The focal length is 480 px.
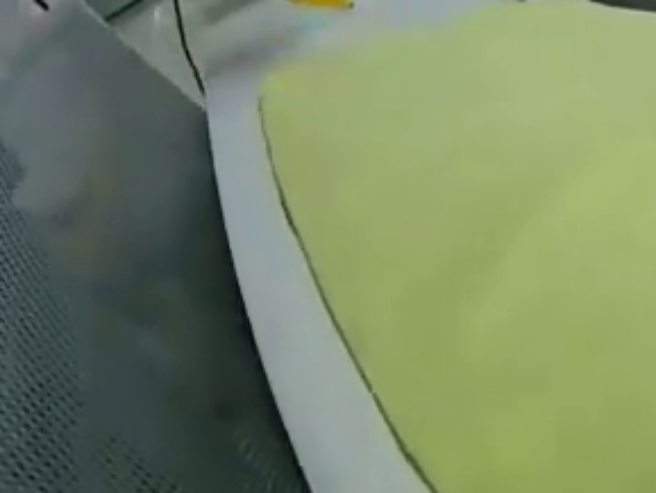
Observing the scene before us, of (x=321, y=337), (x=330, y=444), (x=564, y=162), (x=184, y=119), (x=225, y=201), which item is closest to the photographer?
(x=330, y=444)

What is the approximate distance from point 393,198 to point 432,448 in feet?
0.38

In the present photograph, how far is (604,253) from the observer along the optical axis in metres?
0.16

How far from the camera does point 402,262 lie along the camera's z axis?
0.19 m

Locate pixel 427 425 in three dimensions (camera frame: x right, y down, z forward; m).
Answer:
(0.029, 0.054, 0.137)

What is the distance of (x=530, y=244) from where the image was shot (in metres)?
0.17

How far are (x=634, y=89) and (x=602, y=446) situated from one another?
21.7 centimetres

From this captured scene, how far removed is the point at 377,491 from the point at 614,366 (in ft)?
0.28

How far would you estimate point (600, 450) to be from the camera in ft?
0.36

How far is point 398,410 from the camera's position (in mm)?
144

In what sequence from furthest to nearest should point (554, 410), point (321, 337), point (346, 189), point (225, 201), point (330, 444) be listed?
point (225, 201), point (346, 189), point (321, 337), point (330, 444), point (554, 410)

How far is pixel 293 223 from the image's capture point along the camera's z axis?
22.6 cm

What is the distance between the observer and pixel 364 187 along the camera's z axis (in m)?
0.23

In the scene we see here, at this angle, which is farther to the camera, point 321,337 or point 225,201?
point 225,201

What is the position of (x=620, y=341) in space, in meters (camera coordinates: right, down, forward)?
(0.093, 0.029, 0.131)

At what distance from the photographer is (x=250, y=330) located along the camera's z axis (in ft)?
0.65

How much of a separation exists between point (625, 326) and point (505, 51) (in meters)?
0.23

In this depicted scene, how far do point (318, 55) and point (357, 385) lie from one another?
0.29m

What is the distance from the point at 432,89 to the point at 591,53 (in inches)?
4.45

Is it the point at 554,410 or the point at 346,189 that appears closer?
the point at 554,410

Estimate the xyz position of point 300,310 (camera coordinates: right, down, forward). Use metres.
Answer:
(-0.011, 0.024, 0.188)

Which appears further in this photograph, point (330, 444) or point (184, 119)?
point (184, 119)

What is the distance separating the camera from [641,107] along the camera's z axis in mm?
216
